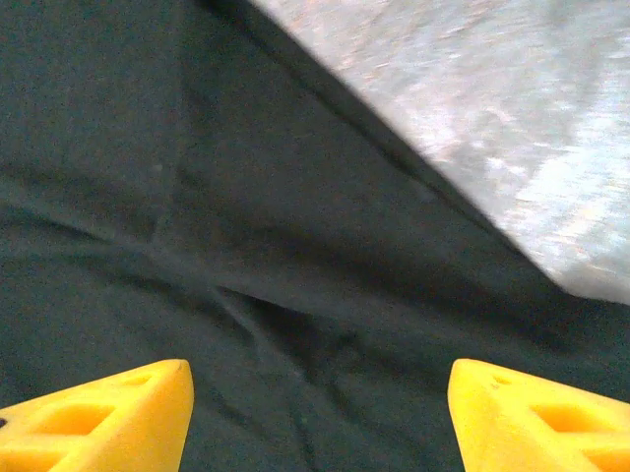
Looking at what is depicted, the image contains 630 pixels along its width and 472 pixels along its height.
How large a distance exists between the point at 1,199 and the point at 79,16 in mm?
142

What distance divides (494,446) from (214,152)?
0.600 ft

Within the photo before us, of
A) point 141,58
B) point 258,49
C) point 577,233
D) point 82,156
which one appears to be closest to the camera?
point 577,233

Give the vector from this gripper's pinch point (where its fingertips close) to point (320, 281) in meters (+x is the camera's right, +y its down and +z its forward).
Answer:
(0.000, -0.010, 0.103)

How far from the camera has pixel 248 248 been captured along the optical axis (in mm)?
209

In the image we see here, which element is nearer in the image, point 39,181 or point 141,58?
point 141,58

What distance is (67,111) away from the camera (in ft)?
0.780

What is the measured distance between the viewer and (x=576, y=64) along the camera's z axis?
0.486ft

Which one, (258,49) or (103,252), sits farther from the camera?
(103,252)

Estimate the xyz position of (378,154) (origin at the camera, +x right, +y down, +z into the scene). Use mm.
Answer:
(28, -36, 179)

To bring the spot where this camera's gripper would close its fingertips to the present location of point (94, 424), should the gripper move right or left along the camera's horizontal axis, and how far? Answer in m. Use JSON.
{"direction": "left", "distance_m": 0.042}

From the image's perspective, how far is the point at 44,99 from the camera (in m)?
0.243

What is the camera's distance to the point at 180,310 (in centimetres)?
23.1

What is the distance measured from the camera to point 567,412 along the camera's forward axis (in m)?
0.070

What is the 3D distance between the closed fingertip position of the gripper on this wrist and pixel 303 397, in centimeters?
13.2

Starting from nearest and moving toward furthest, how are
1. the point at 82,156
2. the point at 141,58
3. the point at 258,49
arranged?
the point at 258,49
the point at 141,58
the point at 82,156

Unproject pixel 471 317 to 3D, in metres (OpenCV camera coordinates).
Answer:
(0.069, 0.038, 0.173)

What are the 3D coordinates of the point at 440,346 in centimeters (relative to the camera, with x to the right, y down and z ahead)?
(5.7, 5.4, 18.1)

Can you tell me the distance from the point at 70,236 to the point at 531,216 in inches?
10.66

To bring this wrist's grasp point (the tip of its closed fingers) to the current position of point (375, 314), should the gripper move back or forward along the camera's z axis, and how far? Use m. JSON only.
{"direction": "forward", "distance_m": 0.095}

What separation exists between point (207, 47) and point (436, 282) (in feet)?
0.544

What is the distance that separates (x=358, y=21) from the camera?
17.2cm

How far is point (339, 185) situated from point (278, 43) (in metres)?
0.075

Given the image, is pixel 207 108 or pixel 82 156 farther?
pixel 82 156

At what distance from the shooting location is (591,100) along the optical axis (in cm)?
14.8

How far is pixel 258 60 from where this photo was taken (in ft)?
0.626

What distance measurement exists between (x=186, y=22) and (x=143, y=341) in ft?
0.628
